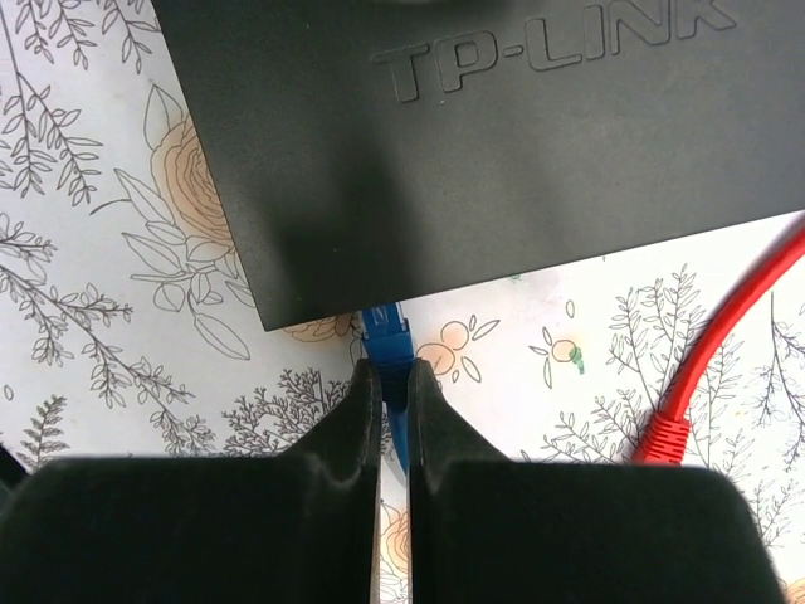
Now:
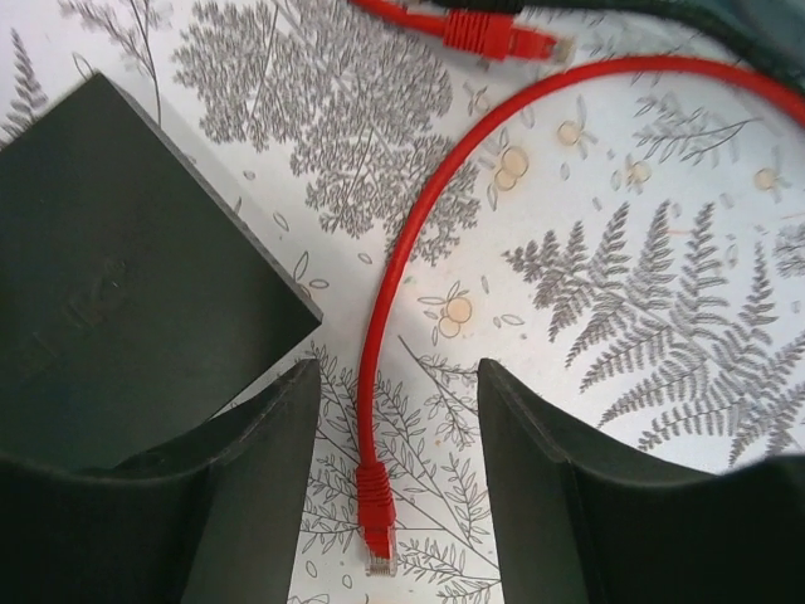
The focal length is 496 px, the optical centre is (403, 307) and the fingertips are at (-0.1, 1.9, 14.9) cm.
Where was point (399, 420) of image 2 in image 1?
[717, 378]
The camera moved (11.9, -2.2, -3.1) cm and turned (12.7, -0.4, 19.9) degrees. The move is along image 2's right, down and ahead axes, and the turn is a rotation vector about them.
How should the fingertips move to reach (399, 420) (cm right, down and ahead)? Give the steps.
Match in image 1: (717, 378)
Lens distortion: small
Corrected for the turn = (717, 378) rotated by (-12.7, 0.4, -19.9) degrees = (757, 374)
Shift in x = 757 - 399 = 358 px
Pixels from centre = 757 - 403 = 354 px
Depth = (focal length * move right - pixels from centre * move ahead) / shift = (496 * 11.9 - 354 * (-3.1)) / 358 = (5902.4 - (-1097.4)) / 358 = 6999.8 / 358 = 19.6 cm
Right of the camera = (x - centre x) * depth / focal length = (399 - 403) * 19.6 / 496 = -0.2 cm
Down from the camera = (y - centre y) * depth / focal length = (420 - 307) * 19.6 / 496 = 4.5 cm
From the fingertips = (right, down, depth) - fingertips = (-0.2, 4.5, 19.6) - (-0.1, 1.9, 14.9) = (-0.1, 2.6, 4.7) cm
If I closed now, would that point be between the fingertips? no
